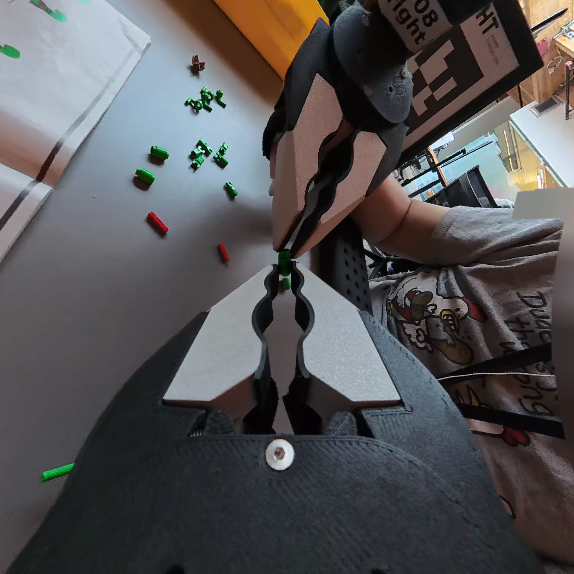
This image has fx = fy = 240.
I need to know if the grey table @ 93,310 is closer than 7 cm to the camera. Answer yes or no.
No
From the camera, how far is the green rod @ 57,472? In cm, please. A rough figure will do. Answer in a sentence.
Looking through the camera, the green rod @ 57,472 is about 9 cm away.
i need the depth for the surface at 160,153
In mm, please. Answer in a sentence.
Seen from the camera, the surface at 160,153 lies at a depth of 183 mm.
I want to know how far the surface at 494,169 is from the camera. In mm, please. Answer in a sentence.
The distance between the lens and the surface at 494,169 is 4803 mm.
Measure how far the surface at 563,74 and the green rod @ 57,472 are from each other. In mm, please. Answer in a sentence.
The direct distance between the surface at 563,74 and the green rod @ 57,472 works out to 8154 mm.
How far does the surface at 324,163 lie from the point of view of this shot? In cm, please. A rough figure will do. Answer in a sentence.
Along the camera's viewing axis, the surface at 324,163 is 18 cm out.
